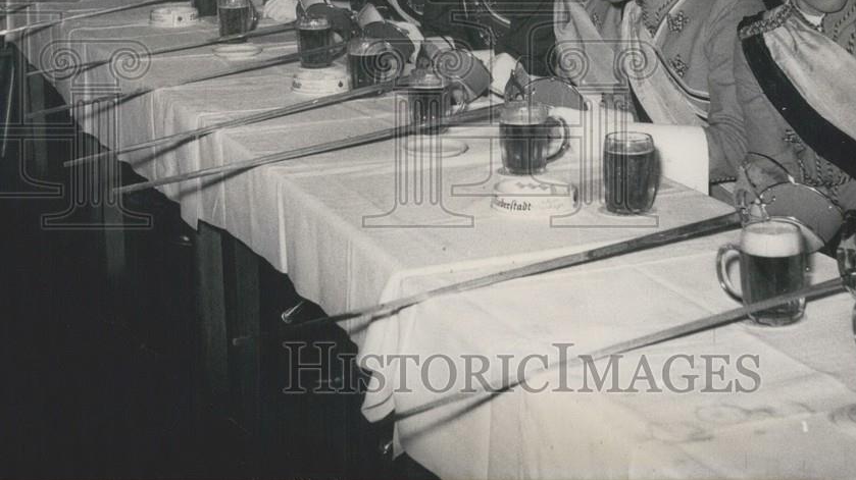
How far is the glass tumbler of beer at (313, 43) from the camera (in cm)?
284.2
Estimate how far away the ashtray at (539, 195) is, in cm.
177.4
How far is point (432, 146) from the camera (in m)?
2.160
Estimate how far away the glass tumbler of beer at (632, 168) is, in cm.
175.4
